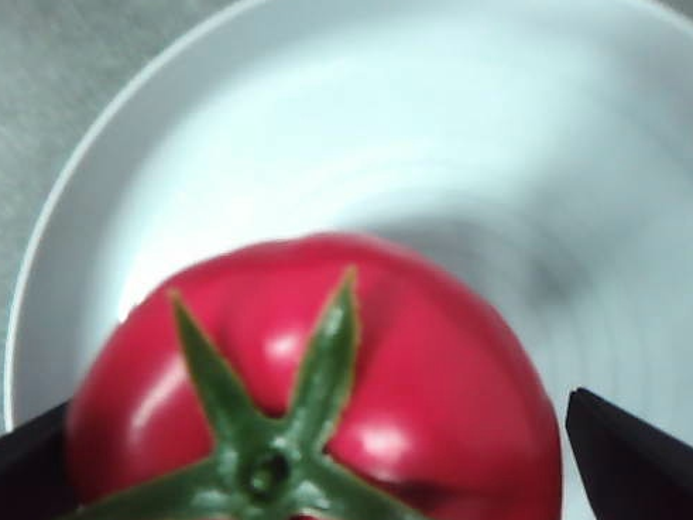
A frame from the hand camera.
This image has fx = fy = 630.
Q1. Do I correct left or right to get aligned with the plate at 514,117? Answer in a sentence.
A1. I'd say right.

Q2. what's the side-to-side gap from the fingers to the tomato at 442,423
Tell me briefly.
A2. Best guess: 1.3 centimeters right.

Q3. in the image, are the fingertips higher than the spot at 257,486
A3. Yes.

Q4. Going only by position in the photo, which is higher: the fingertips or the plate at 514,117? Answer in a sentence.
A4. In the photo, the plate at 514,117 appears higher than the fingertips.

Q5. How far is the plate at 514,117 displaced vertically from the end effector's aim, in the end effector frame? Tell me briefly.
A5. Estimate: 4.9 centimeters up.

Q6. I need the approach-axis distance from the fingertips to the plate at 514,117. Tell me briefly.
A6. Around 4.5 centimeters to go.

